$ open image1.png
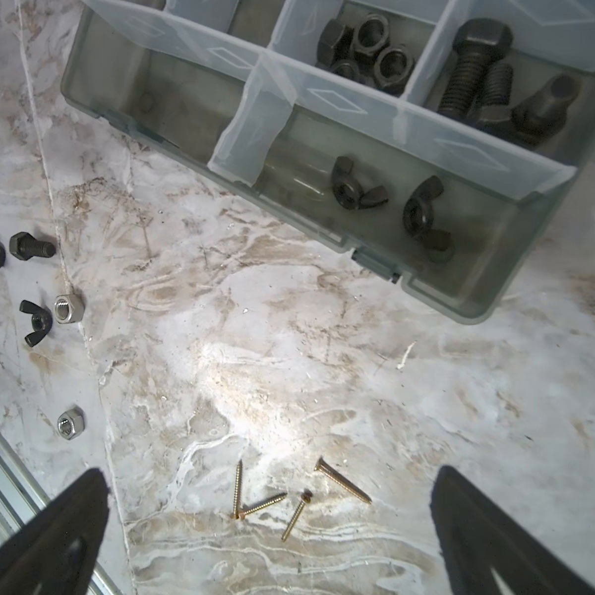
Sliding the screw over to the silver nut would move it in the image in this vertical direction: up.
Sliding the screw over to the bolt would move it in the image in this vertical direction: up.
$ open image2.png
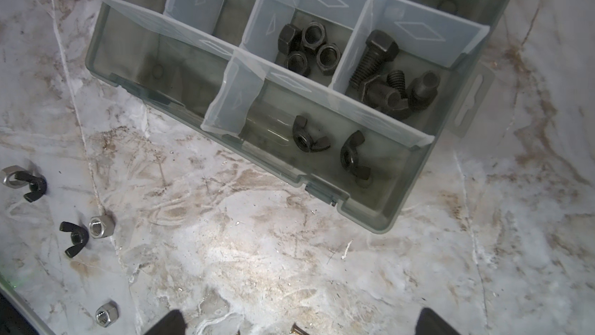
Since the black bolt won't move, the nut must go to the right in the image to meet it.
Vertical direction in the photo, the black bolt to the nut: down.
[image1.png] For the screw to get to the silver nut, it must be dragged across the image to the left.
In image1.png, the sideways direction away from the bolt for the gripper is right.
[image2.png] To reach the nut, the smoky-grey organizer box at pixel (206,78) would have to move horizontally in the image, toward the left.
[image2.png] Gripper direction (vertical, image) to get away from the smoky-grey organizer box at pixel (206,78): down.
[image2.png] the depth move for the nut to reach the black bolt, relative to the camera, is closer
